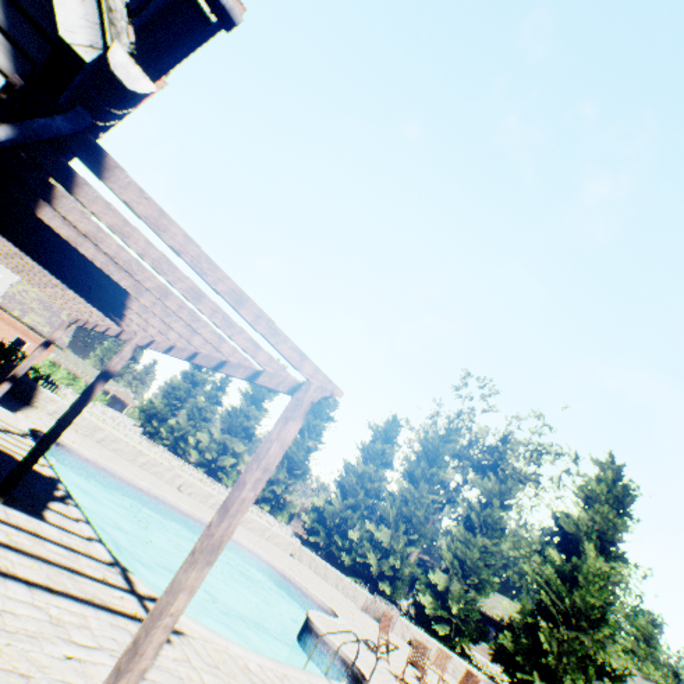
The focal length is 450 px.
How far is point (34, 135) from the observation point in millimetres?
2575

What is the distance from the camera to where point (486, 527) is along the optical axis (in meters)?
27.0

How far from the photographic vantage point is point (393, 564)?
93.0 ft

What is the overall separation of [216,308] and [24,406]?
59.6 feet

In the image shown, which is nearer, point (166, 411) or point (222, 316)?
point (222, 316)

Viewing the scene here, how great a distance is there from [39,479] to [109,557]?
3.19m

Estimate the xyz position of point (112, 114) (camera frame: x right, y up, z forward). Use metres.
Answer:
(-1.38, 1.38, 2.64)

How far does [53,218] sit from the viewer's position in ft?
15.8

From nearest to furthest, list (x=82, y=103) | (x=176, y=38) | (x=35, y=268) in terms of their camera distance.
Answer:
(x=82, y=103) < (x=176, y=38) < (x=35, y=268)

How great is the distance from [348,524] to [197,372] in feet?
105

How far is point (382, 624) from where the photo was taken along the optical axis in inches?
587

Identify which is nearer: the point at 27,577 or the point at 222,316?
the point at 222,316

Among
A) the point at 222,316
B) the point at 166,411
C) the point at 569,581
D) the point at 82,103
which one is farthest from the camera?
the point at 166,411

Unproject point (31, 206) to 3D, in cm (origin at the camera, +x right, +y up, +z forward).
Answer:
(-322, 142, 466)

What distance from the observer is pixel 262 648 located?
1846 cm

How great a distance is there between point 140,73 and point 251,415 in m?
44.0

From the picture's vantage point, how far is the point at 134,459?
75.6 ft

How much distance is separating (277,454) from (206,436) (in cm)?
4186

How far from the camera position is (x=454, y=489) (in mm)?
39542

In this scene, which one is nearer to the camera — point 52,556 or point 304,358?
point 304,358

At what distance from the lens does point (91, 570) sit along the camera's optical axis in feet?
21.8

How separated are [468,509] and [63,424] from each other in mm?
25207

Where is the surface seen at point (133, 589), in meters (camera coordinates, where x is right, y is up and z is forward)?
(-3.02, -3.57, 6.93)
